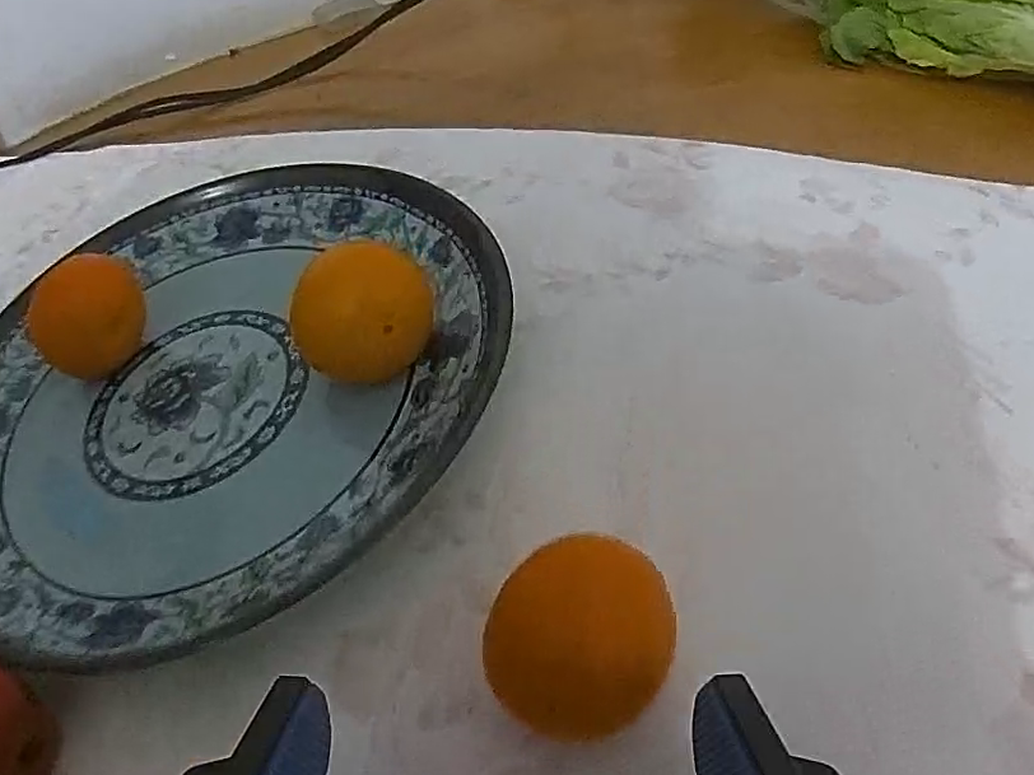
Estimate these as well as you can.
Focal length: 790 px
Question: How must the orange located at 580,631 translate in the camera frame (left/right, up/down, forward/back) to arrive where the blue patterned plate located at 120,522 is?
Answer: Left by 0.106 m, up by 0.014 m, forward by 0.053 m

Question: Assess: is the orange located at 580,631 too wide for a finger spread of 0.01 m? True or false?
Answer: True

